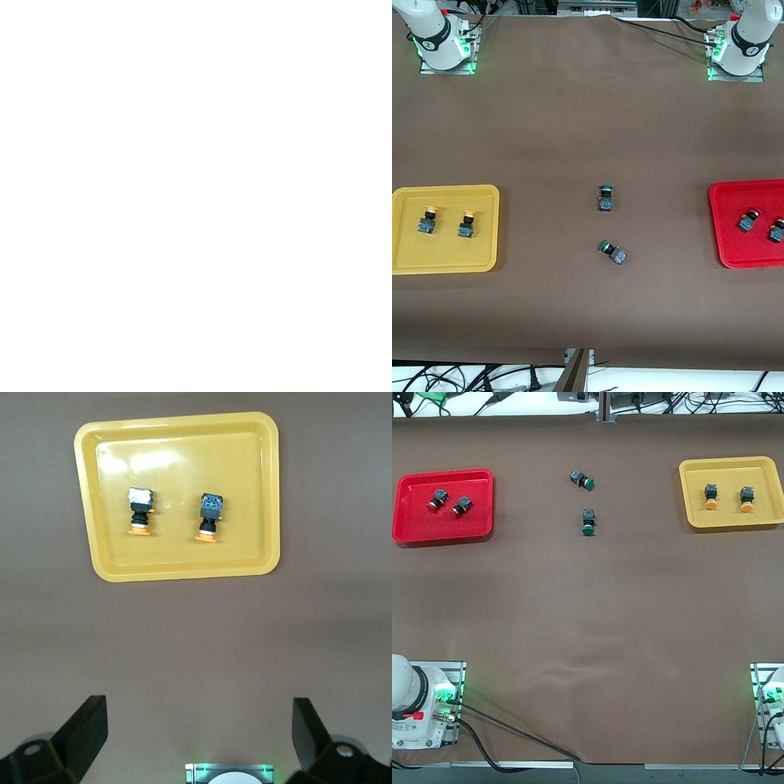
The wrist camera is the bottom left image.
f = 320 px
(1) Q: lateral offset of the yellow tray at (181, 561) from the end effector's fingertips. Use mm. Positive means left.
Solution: +64
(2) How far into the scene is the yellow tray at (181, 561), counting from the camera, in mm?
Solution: 591
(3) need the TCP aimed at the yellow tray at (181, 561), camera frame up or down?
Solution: up
